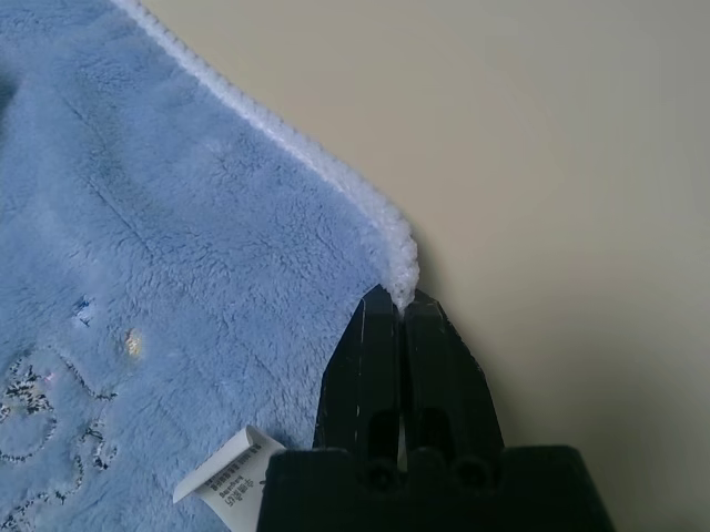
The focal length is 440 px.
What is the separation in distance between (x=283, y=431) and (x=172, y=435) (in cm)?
2.8

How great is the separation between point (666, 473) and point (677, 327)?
0.130ft

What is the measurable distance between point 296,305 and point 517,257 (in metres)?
0.07

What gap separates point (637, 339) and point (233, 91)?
0.15 m

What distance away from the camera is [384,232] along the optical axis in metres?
0.13

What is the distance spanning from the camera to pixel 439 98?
15.6 cm

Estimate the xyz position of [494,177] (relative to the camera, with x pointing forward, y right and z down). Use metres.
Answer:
(0.143, 0.047, -0.029)

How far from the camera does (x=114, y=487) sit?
106 mm

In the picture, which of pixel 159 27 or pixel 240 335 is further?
pixel 159 27

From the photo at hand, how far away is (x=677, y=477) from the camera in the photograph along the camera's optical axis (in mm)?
108

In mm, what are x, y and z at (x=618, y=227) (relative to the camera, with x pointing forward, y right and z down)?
(134, 83, -12)

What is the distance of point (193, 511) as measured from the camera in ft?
0.34

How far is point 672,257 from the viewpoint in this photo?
0.13 m

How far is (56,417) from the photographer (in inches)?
4.43

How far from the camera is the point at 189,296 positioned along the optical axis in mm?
124

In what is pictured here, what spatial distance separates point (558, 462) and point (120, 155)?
0.487ft

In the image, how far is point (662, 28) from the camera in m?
0.17

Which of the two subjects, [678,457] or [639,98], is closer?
[678,457]

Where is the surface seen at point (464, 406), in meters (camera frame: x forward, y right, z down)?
(0.081, 0.021, 0.026)

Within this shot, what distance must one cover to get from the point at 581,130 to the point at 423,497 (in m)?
0.14
